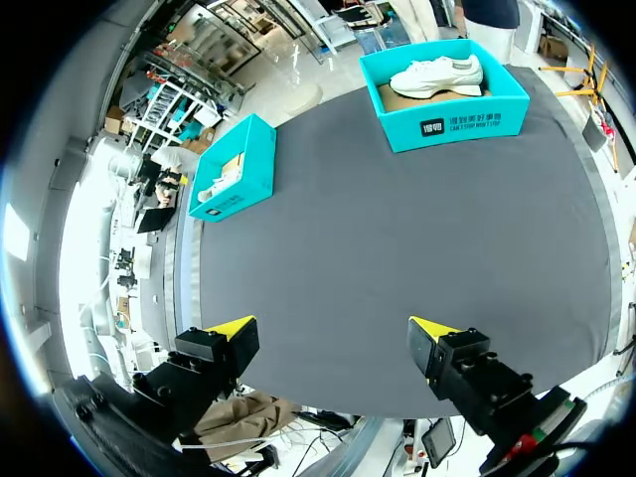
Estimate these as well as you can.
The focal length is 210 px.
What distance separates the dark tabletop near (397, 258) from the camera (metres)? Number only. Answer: 0.438
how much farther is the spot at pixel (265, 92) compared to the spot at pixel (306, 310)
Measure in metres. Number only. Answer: 1.847
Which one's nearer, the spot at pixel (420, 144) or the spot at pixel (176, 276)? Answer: spot at pixel (420, 144)
